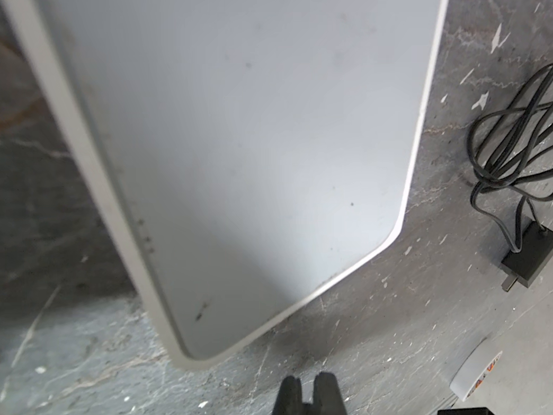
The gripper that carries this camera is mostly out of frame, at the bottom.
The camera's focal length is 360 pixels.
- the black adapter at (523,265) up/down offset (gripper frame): Down 0.110 m
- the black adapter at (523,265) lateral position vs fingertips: Right 0.198 m
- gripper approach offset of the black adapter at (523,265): 0.197 m
